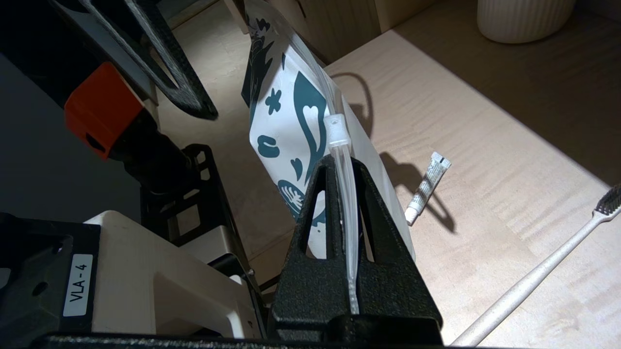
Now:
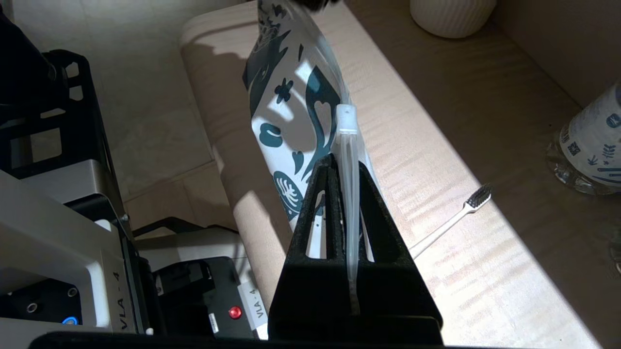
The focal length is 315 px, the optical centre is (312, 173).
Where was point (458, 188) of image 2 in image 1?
[580, 196]
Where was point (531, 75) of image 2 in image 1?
out of view
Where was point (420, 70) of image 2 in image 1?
[504, 82]
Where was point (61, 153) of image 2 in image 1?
[200, 224]
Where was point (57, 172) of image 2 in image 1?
[198, 240]
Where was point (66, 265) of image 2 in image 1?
[213, 315]
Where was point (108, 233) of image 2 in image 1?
[240, 286]
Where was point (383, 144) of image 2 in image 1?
[477, 164]
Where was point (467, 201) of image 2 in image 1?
[597, 209]
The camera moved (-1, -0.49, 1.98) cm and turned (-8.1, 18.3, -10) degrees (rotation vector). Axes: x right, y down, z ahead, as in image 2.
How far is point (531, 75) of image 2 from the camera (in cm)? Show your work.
Same point in image 1: out of view, so can't triangulate
Estimated depth ≈ 32.9 cm
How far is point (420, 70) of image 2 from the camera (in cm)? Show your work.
Same point in image 1: (504, 82)
Lens distortion: small
Corrected for the turn = (504, 82) rotated by (8.1, -18.3, 10) degrees = (405, 71)
Parallax in x = 405 - 420 = -15 px
Pixels from centre = 405 - 312 = 93 px
Depth = (focal length * move right - pixels from centre * move ahead) / parallax = (315 * (-1) - 93 * 1.98) / (-15) = (-315 - 184.14) / (-15) = -499.14 / (-15) = 33.3 cm
